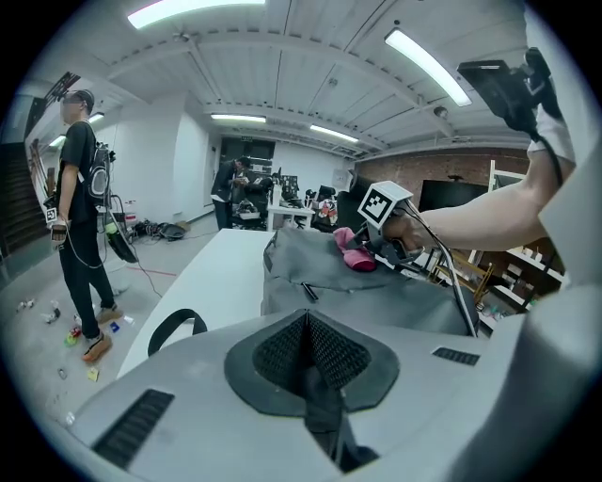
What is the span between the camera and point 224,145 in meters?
3.94

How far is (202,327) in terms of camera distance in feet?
0.57

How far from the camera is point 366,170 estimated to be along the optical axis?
4296mm

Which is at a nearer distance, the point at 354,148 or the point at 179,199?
the point at 179,199

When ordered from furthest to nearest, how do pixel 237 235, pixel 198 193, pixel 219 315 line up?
pixel 198 193 > pixel 237 235 > pixel 219 315

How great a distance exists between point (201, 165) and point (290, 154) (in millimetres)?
2768

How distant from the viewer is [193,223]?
9.635 ft

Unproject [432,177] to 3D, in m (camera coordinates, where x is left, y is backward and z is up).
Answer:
(-2.621, -2.205, 1.316)

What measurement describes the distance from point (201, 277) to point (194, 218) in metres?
3.78

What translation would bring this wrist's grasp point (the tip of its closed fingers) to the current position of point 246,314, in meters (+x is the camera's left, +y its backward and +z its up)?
(0.112, -0.121, -0.079)

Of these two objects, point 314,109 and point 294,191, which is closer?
point 294,191

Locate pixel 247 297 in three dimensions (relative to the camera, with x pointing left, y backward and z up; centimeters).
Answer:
(11.7, -27.2, -11.7)

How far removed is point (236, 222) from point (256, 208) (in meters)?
0.47

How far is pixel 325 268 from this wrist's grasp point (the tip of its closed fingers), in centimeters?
18.4

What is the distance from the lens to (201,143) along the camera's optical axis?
2.67 meters

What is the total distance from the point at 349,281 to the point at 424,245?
0.541 feet

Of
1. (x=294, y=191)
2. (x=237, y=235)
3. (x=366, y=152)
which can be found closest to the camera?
(x=237, y=235)

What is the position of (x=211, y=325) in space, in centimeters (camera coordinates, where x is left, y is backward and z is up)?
(15.4, -19.1, -13.9)

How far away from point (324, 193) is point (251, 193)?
142.1 cm

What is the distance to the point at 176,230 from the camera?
6.886 ft

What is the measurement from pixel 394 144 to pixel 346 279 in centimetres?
470.8

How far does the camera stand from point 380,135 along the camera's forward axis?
293.5cm

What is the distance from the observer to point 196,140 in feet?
7.84

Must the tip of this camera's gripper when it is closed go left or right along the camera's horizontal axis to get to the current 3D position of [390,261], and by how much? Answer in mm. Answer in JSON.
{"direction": "right", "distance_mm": 171}

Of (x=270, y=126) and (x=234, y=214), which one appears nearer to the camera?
(x=234, y=214)

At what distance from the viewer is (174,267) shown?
138.6 centimetres

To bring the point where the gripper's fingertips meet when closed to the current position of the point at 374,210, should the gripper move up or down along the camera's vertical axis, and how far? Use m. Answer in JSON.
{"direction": "up", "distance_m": 0.113}
